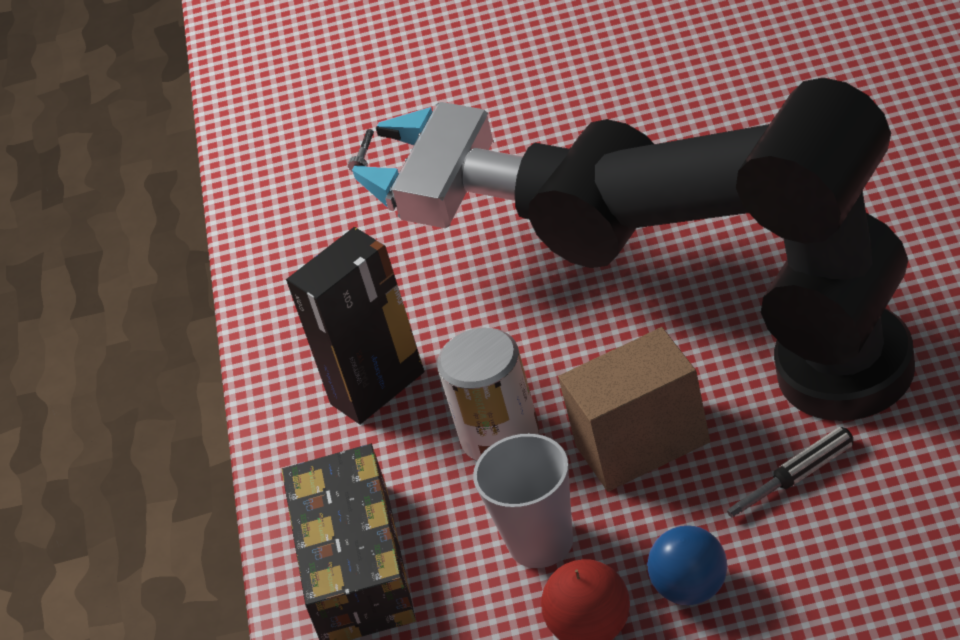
Query: For this image, is pixel (334, 243) less than 4.8 ft away from the camera?
Result: No.
Query: Checking: how far is the cup near (520, 483) from my camera right now? Answer in a sentence.
Result: The cup near (520, 483) is at a depth of 6.8 ft.
Query: Depth to the screwdriver near (799, 467), please. Answer in a sentence.
Result: Looking through the camera, the screwdriver near (799, 467) is about 6.7 ft away.
Query: Find the depth of the box near (347, 545). Answer in a sentence.
Result: The box near (347, 545) lies at roughly 6.7 ft from the camera.
